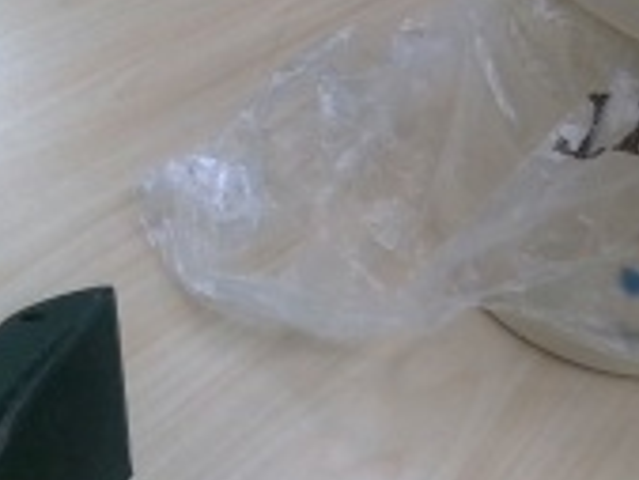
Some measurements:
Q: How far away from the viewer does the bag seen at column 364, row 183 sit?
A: 29.3 centimeters
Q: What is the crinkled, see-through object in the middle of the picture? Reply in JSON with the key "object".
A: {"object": "plastic bag"}
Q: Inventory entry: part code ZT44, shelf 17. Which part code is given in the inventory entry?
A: ZT44
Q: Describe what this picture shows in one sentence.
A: A crumpled clear plastic bag lies on a pale wood-grain surface, partly over a rounded beige object at the right, with a dark angular shape at the lower left.
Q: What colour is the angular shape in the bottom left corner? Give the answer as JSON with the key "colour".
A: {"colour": "black"}
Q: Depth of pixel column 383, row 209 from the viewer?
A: 29.3 centimeters
